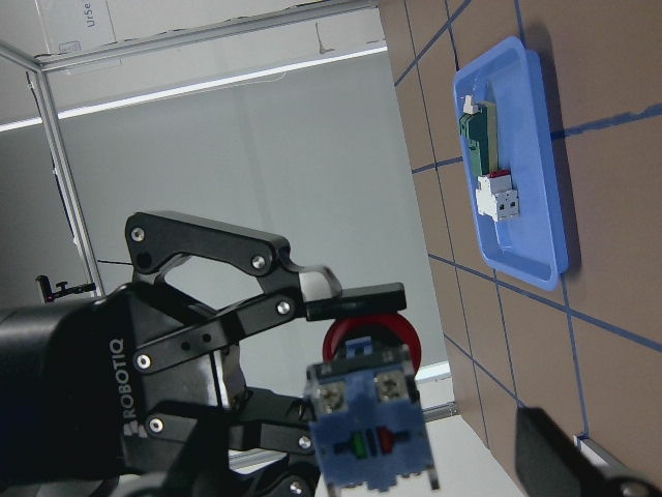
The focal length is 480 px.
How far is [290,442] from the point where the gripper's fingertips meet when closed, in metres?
0.04

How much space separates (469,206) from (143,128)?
1.87 m

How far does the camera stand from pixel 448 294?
126.6 centimetres

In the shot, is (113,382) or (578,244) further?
(578,244)

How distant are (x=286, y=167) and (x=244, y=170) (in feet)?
0.67

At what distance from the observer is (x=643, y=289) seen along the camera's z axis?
0.50m

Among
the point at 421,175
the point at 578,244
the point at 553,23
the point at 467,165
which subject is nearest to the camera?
the point at 553,23

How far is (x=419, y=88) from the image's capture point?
1.11m

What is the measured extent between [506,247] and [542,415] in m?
0.72

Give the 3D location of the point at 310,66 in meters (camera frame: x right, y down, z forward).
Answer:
(-0.126, -0.866, 2.315)

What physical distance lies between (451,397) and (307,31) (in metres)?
1.77

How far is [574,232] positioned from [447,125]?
44.7 cm

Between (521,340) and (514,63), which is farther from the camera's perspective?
(521,340)

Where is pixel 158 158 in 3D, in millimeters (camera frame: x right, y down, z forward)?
(-866, -421, 2324)

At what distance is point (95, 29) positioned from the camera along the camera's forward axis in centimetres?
221.9

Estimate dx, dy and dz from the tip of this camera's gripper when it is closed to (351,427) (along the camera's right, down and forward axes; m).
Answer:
(-0.007, -0.014, -0.037)

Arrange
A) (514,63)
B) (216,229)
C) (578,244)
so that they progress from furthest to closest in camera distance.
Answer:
1. (514,63)
2. (578,244)
3. (216,229)

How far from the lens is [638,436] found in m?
0.57

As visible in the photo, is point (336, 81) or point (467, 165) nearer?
point (467, 165)

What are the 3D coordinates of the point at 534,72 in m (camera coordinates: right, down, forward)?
(0.243, -0.213, 0.589)

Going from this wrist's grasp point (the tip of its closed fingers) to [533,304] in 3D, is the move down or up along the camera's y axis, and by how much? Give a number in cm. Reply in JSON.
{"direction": "down", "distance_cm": 3.6}

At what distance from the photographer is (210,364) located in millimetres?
184

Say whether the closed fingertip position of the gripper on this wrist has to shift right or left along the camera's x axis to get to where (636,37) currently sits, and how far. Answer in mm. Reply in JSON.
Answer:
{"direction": "right", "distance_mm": 262}

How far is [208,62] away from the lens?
90.05 inches

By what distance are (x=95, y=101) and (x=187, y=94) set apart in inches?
17.24

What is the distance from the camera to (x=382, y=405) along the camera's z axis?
0.12 metres

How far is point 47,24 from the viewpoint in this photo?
220.4 cm
